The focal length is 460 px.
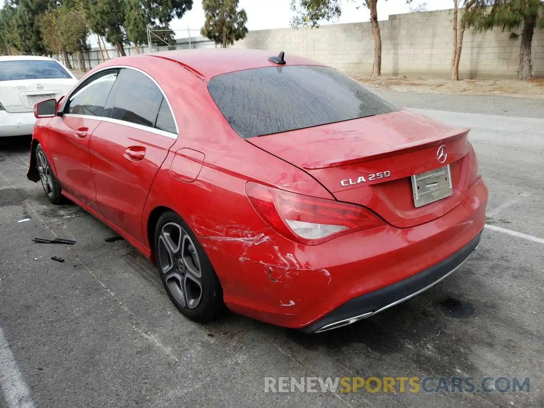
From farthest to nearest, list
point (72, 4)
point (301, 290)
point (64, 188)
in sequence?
point (72, 4) > point (64, 188) > point (301, 290)

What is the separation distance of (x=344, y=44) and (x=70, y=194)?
24.2 meters

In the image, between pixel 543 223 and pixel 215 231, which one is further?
pixel 543 223

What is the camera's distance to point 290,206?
6.99 feet

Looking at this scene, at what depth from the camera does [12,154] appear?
814 cm

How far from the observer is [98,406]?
7.41ft

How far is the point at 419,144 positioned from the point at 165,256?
1758 mm

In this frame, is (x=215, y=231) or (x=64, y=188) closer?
(x=215, y=231)

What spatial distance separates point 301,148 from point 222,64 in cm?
113

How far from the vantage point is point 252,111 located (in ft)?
8.87

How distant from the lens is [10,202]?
5.48 metres

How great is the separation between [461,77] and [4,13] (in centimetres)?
7334

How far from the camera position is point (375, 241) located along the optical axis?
221 centimetres

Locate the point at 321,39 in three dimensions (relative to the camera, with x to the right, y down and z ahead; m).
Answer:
(2.95, -9.89, 27.53)

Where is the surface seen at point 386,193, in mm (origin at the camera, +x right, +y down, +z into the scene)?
(570, -50, 2273)

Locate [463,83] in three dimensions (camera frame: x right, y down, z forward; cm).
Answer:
(783, -493, 1873)

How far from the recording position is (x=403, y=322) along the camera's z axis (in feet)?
9.36

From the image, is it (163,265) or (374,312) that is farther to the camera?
(163,265)

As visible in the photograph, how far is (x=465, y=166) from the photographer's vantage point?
273 centimetres

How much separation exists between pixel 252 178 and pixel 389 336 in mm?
1287

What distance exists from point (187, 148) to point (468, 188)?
5.54ft

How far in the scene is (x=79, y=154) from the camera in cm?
400

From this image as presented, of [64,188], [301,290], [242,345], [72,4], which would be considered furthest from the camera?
[72,4]
